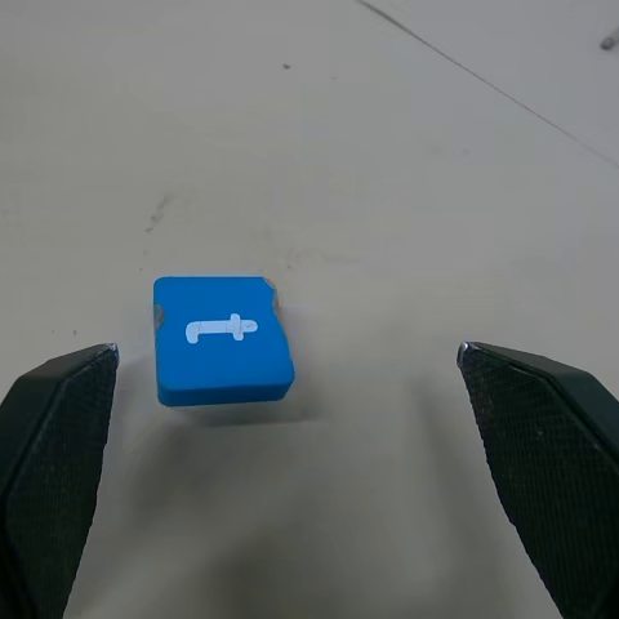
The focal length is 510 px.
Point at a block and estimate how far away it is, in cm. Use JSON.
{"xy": [222, 347], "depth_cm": 11.6}
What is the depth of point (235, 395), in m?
0.11
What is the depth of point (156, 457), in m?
0.12
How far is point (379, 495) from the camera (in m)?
0.12
